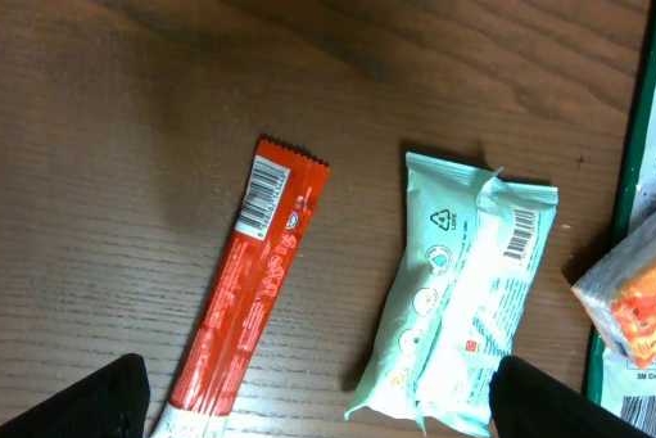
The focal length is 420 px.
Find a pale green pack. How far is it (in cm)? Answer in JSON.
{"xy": [480, 219], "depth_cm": 18.2}
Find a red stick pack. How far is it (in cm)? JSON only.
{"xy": [289, 175], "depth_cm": 18.0}
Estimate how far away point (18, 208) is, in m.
0.166
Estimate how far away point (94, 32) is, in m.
0.160
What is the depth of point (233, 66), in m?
0.173
